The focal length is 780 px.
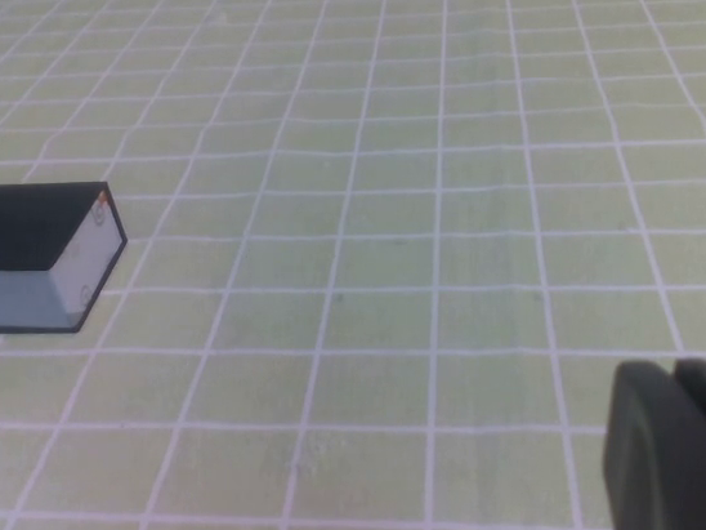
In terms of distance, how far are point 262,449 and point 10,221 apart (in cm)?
16.7

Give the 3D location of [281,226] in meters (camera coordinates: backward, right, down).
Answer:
(-0.417, -0.038, -0.021)

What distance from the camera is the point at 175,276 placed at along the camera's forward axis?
1.286 ft

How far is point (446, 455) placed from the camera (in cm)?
28.8

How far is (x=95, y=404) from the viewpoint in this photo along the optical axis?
1.077 feet

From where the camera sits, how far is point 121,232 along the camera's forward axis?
0.41 metres

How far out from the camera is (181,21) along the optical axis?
669mm

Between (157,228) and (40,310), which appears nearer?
(40,310)

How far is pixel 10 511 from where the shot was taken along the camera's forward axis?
29.1 centimetres

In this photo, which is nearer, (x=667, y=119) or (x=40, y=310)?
(x=40, y=310)

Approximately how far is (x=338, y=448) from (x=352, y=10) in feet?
1.46

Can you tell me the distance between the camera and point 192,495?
0.29 m

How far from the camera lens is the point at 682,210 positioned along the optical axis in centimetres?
39.0

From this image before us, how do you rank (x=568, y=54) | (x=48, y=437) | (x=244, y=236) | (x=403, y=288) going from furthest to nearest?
(x=568, y=54), (x=244, y=236), (x=403, y=288), (x=48, y=437)

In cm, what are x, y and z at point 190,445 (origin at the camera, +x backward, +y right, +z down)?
(-30.6, -6.3, 7.0)

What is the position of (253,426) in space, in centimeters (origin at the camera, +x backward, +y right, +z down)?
(-31.0, -3.9, 6.4)

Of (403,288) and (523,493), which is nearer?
(523,493)

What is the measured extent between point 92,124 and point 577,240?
33.6 centimetres

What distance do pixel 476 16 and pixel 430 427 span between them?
16.08 inches

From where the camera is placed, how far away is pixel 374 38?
600mm

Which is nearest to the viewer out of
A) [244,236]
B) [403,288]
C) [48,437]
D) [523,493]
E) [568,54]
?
[523,493]

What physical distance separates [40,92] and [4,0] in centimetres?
23.4

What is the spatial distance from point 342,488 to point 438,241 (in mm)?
151
